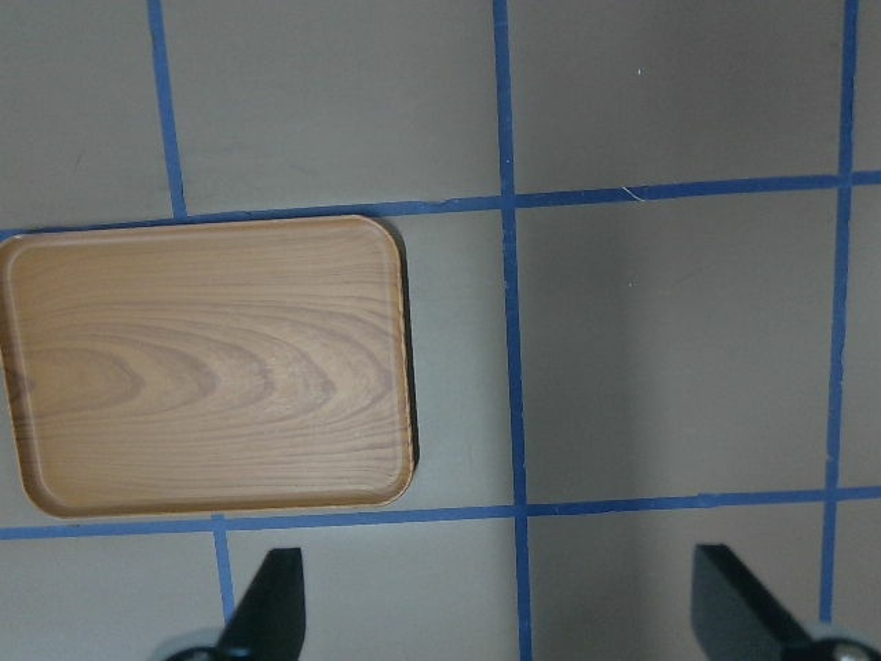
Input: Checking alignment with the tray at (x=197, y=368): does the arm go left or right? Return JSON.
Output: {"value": "left"}
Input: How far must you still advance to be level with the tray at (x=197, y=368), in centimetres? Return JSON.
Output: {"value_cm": 33.2}
